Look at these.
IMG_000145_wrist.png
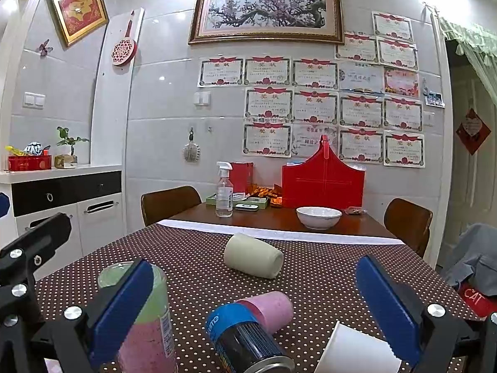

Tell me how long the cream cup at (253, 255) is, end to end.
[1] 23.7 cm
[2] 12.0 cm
[2]
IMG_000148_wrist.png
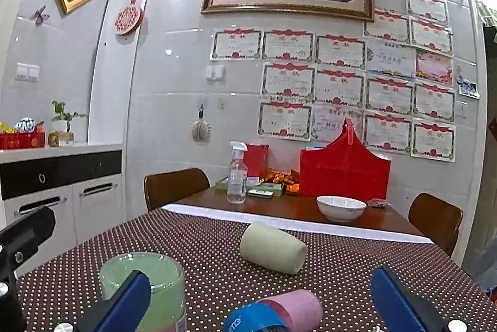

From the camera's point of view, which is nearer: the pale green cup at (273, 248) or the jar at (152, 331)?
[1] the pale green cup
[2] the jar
[2]
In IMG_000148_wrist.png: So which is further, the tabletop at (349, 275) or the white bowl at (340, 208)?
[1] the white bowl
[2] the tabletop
[1]
